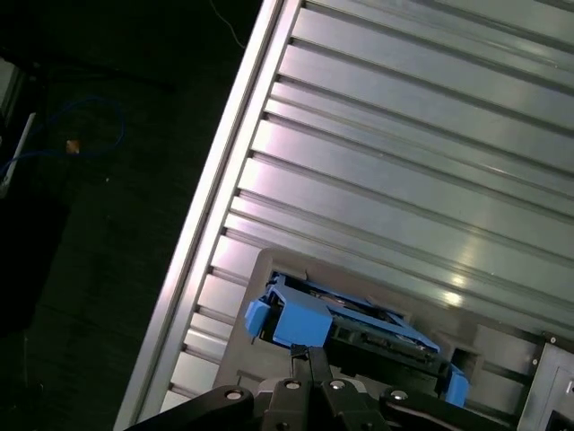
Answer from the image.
the spot at pixel x=126, y=82 depth (from camera) (centimetres): 117.7
farther of the spot at pixel x=445, y=411 and the spot at pixel x=475, y=191: spot at pixel x=475, y=191
estimated depth of the spot at pixel x=267, y=391 (centimetres): 11.0
the spot at pixel x=467, y=310 camera depth (centimetres): 33.7
farthest of the spot at pixel x=432, y=388 and the spot at pixel x=74, y=60: spot at pixel x=74, y=60
d(the spot at pixel x=126, y=82, the spot at pixel x=467, y=310) (centimetres): 122.9
